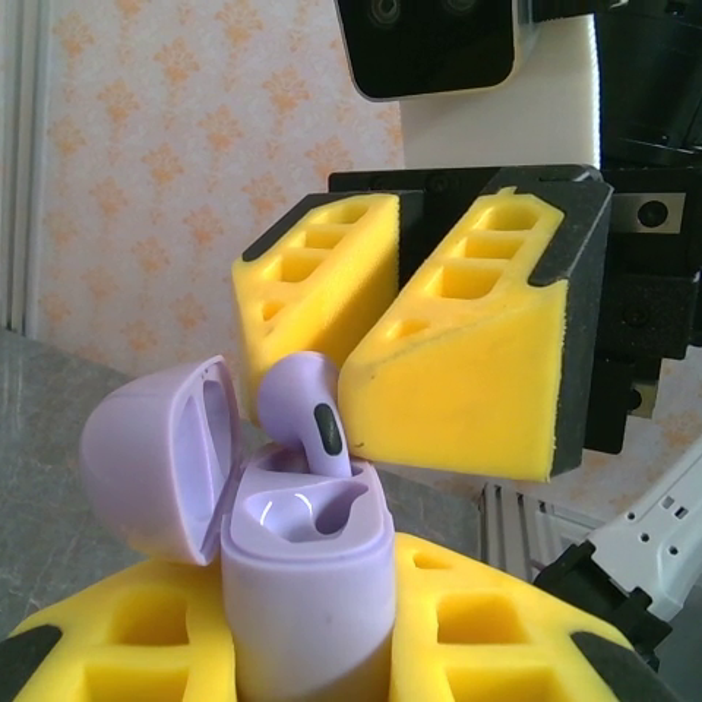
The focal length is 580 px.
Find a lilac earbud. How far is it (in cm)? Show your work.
Pixel: (299, 416)
Edges: (292, 354), (307, 463)
Apparent size = sqrt((307 - 292)^2 + (463 - 354)^2) = 110 px
Real size: about 1.7 cm
Distance from the camera = focal length * real size / apparent size = 580 * 1.7 / 110 = 9.0 cm
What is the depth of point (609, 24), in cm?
17.4
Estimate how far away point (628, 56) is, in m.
0.175
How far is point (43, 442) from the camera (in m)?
0.626
